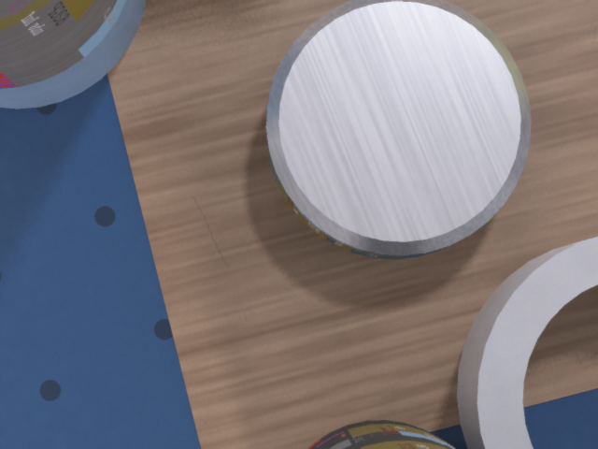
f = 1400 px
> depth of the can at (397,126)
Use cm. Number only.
44.5
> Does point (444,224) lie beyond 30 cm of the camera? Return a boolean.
True
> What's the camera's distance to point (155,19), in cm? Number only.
48.2
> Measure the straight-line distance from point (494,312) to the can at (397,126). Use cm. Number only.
6.6
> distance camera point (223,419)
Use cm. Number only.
47.2
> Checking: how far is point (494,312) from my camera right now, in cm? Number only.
43.9
